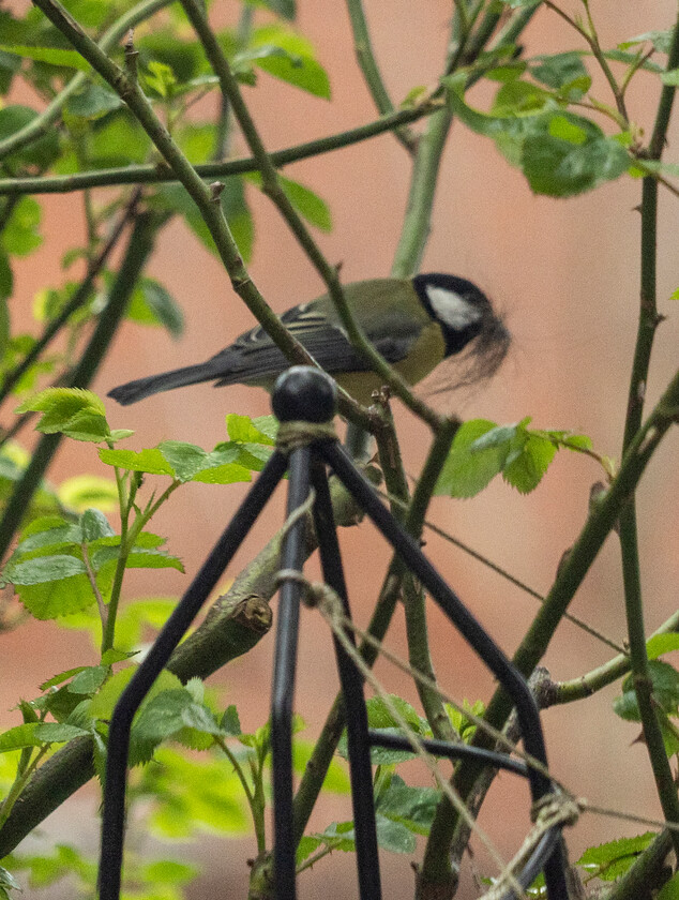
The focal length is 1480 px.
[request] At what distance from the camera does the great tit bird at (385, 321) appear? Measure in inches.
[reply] 19.7 in.
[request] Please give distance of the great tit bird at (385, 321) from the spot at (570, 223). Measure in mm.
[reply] 112 mm.
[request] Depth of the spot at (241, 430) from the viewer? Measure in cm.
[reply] 24.9 cm.
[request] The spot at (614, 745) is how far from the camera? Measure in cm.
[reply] 55.6 cm.
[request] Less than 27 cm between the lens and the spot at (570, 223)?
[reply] Nope.
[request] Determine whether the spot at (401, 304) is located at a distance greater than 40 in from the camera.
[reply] Nope.
